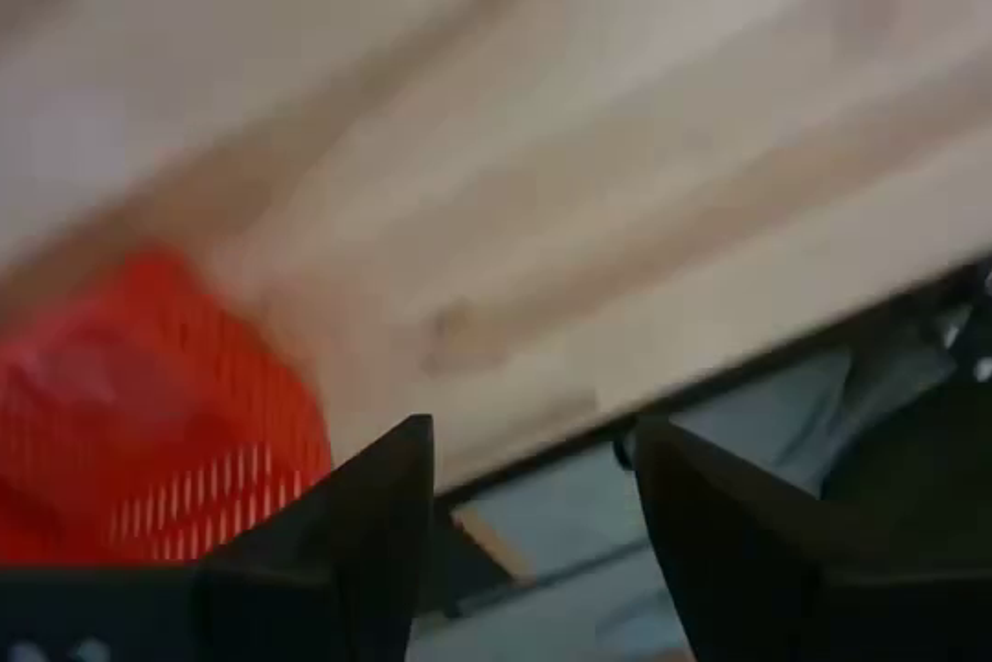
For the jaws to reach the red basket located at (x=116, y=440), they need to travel 164 millimetres to the left, 70 millimetres down and 120 millimetres forward.
